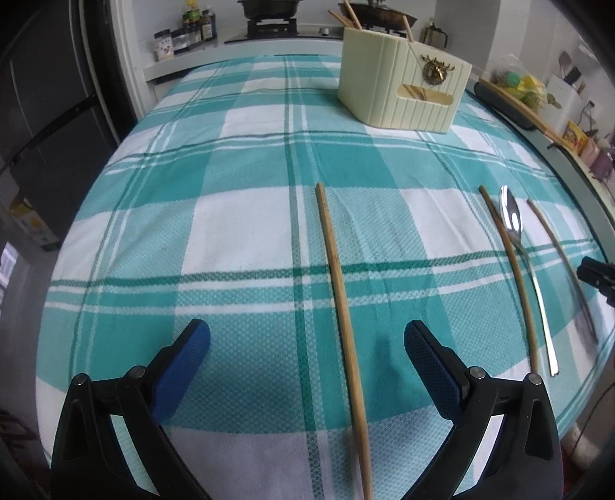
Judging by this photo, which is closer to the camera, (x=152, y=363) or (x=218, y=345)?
(x=152, y=363)

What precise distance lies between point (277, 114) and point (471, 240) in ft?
0.869

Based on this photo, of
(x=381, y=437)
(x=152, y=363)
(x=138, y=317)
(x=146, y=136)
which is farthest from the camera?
(x=146, y=136)

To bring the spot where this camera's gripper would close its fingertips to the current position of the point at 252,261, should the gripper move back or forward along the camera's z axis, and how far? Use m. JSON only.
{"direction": "forward", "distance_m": 0.021}

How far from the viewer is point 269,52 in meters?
0.481

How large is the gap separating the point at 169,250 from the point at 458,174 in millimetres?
295

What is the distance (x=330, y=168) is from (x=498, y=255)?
6.90 inches

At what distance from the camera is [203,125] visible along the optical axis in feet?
0.833

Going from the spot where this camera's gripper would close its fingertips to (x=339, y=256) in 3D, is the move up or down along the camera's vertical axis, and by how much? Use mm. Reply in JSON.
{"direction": "up", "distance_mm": 34}

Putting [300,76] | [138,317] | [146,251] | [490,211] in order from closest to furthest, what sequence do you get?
[138,317], [146,251], [490,211], [300,76]

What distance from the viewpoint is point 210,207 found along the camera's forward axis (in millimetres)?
176

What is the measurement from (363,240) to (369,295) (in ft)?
0.138

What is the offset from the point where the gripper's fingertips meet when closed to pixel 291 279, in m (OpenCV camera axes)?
(-0.009, -0.020, 0.015)

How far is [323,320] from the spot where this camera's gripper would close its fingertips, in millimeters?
11

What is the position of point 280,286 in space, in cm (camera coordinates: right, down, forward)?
(-1.5, 1.9, 14.3)

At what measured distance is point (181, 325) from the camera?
0.126 meters

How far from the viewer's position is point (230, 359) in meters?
0.117

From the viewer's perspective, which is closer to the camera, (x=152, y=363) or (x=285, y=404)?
(x=152, y=363)

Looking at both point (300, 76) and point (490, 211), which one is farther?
point (300, 76)

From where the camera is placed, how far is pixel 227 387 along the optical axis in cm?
10.8

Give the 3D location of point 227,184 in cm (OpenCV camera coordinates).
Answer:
(-6.7, -6.1, 19.1)

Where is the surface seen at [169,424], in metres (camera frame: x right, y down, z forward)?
(-0.076, 0.096, 0.091)

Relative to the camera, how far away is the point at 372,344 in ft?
0.409

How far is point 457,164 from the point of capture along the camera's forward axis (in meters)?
0.231

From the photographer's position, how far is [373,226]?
0.171 meters

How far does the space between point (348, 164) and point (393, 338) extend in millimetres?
159

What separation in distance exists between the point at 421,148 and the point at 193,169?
0.255m
